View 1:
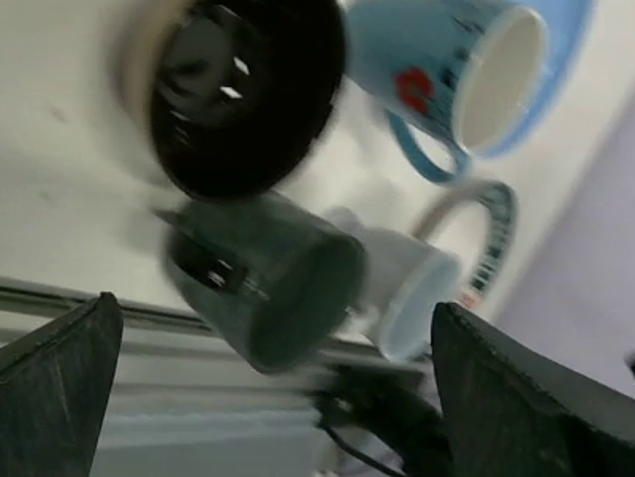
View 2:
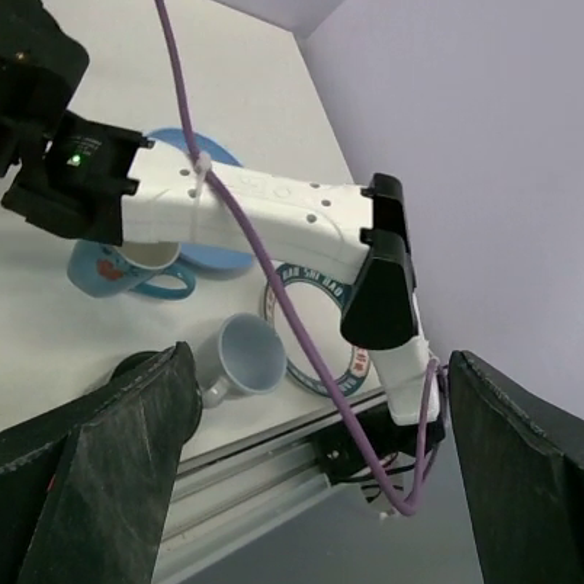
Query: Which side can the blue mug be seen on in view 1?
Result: right
